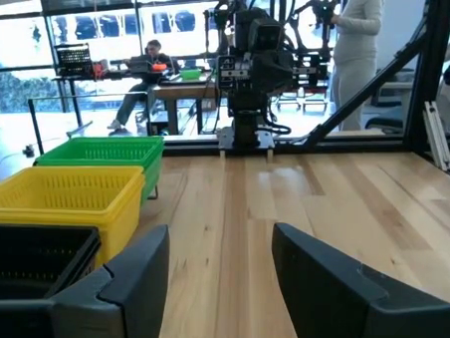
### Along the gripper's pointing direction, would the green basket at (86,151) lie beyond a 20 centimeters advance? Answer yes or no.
yes

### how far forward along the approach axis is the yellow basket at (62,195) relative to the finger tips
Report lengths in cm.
27.5 centimeters

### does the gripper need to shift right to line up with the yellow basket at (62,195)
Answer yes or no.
no

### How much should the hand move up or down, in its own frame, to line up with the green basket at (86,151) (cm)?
7.2 centimeters down

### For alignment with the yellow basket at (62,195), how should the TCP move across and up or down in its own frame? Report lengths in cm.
17.1 centimeters to the left, 9.7 centimeters down

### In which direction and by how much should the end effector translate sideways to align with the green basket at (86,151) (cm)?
17.7 centimeters to the left

